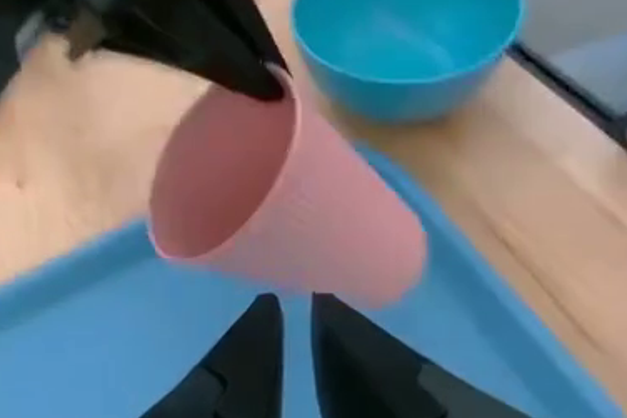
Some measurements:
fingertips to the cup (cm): 7.4
